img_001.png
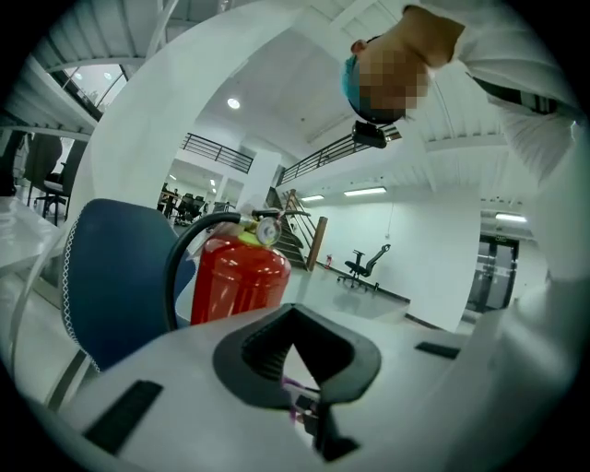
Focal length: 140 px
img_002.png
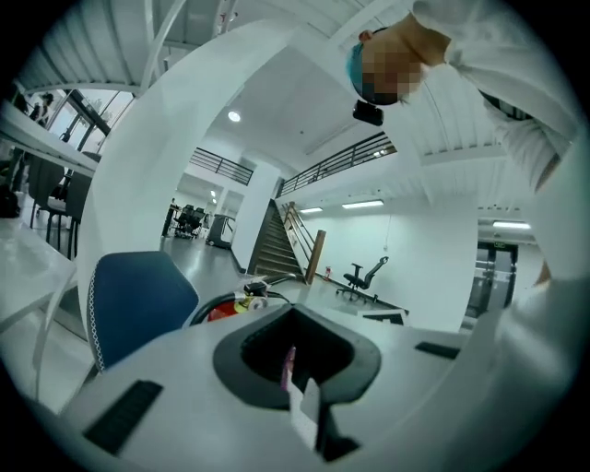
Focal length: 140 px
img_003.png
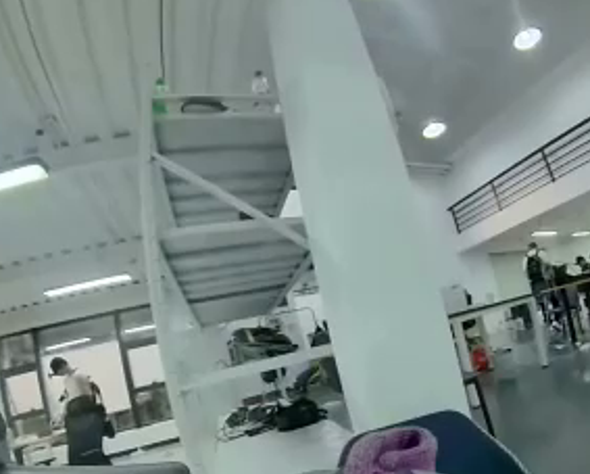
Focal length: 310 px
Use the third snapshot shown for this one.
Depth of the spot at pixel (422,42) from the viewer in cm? ~432 centimeters.
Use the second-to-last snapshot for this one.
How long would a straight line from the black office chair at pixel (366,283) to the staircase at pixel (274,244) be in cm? ~224 centimeters.
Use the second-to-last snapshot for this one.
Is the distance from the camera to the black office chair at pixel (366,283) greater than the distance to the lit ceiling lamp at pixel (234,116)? Nope.
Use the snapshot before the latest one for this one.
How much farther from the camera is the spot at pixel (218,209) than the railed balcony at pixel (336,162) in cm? ~165 centimeters.
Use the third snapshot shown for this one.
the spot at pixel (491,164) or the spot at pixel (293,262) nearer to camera The spot at pixel (293,262).
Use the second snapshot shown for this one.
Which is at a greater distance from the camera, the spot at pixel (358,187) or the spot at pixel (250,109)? The spot at pixel (250,109).
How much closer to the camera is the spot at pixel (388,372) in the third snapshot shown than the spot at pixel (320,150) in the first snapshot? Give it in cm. 322 centimeters.
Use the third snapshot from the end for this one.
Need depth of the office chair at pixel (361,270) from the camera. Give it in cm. ~253 centimeters.
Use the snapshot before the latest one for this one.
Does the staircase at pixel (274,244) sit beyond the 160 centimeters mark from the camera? Yep.
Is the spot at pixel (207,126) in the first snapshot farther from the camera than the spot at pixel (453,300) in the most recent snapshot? Yep.
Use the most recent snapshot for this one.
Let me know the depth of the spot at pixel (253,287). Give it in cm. ~174 centimeters.
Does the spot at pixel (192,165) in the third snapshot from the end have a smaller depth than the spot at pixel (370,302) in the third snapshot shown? Nope.
